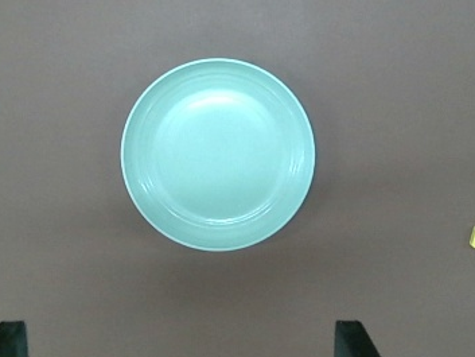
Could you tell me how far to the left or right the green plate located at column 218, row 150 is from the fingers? Right: 1.3 cm.
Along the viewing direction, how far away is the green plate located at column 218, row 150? 54.5 cm.
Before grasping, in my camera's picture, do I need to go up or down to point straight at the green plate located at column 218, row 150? Up.
